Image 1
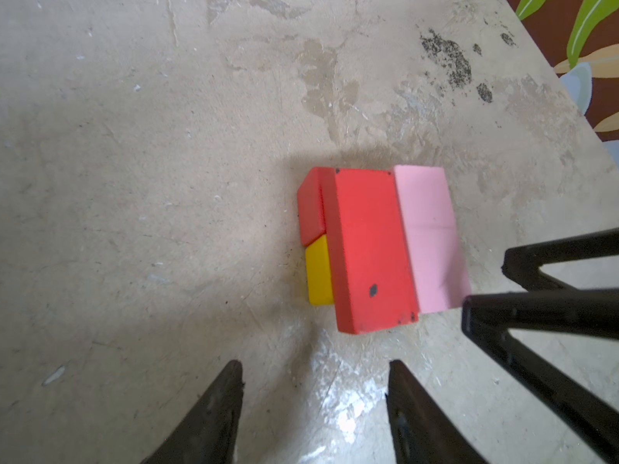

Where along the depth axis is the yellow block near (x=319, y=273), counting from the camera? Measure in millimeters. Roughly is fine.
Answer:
120
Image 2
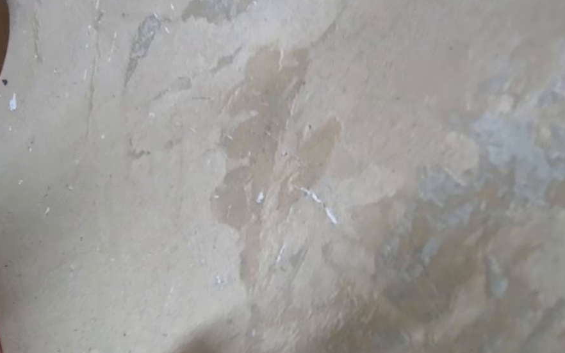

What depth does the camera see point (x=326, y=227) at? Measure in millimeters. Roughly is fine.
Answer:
123
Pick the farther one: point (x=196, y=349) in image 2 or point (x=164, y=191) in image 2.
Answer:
point (x=164, y=191) in image 2
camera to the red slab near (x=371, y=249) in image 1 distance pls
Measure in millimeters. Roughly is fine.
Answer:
101
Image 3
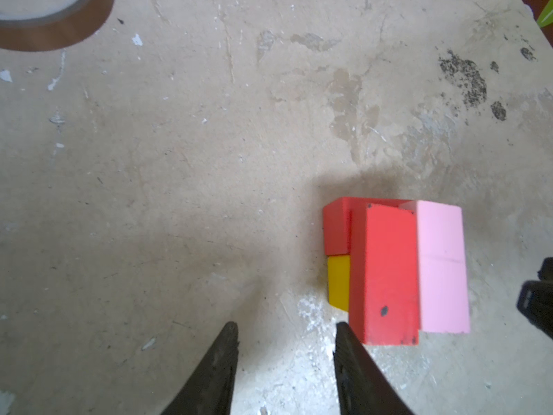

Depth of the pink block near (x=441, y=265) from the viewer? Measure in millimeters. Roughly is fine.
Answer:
115
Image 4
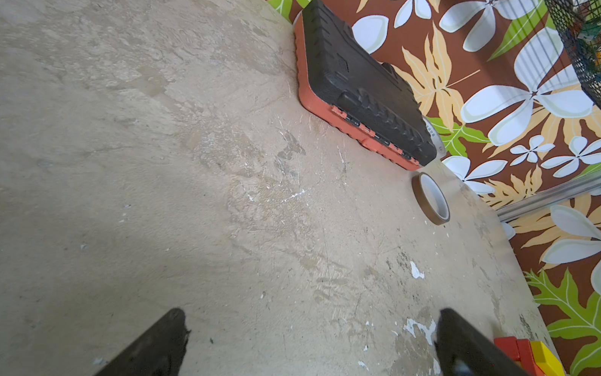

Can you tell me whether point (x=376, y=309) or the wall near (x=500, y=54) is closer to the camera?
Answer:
point (x=376, y=309)
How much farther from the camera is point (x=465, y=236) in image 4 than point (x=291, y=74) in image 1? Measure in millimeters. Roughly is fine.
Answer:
338
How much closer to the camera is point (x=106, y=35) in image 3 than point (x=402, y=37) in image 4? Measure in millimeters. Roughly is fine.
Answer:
306
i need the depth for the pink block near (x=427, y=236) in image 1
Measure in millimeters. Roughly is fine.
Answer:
111
